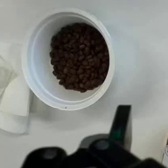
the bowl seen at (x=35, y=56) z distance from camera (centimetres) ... 49.5
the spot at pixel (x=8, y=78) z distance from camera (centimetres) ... 57.8
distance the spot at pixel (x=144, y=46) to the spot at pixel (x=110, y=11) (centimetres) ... 8.0
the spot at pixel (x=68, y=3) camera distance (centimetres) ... 51.3
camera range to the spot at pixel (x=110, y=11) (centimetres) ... 48.1
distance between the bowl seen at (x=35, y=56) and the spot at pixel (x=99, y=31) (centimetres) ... 11.9
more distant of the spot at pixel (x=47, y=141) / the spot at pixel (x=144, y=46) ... spot at pixel (x=47, y=141)
